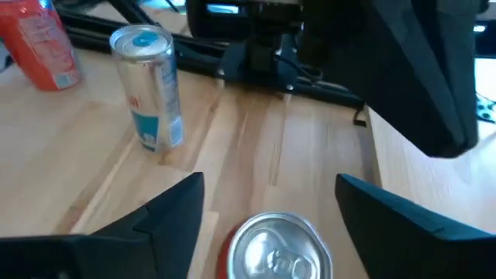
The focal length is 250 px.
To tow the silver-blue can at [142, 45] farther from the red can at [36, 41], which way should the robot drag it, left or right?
right
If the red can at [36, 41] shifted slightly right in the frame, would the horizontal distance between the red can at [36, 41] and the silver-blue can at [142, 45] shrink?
yes
